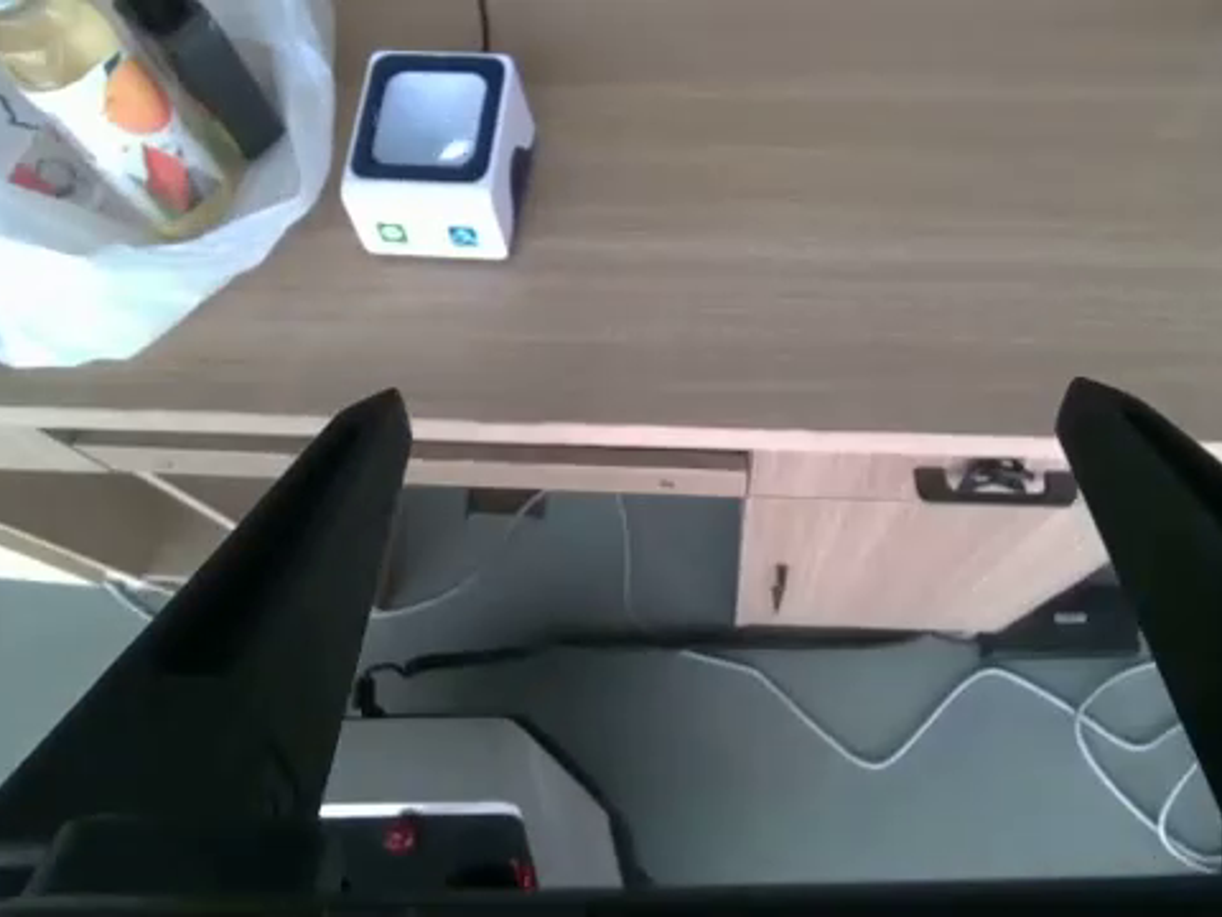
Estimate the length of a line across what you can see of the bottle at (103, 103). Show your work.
True size ≈ 6.2 cm
Edges: (69, 138), (146, 60)
Size in the image = sqrt((146 - 69)^2 + (138 - 60)^2) = 110 px
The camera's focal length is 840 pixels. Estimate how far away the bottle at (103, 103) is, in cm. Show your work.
Depth = focal length * true size / size in the image = 840 * 6.2 / 110 = 47.3 cm
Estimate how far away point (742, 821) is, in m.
1.05
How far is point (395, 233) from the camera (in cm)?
51.1
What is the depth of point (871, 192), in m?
0.54
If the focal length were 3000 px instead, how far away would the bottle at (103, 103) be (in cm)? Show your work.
Depth = focal length * true size / size in the image = 3000 * 6.2 / 110 = 169.1 cm
